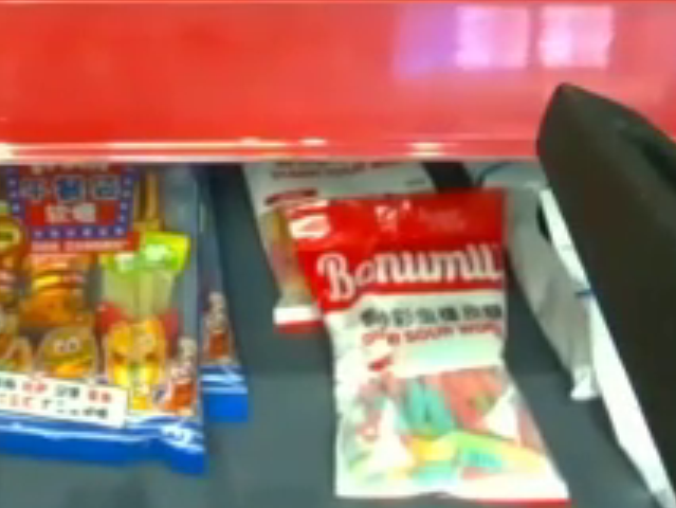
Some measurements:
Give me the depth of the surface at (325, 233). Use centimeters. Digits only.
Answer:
61
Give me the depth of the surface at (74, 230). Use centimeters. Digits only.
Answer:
56
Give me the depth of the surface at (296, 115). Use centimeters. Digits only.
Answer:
22
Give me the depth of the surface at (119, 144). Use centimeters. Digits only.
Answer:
21
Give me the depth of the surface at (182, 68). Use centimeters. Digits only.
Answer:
21
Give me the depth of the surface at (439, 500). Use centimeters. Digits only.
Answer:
57
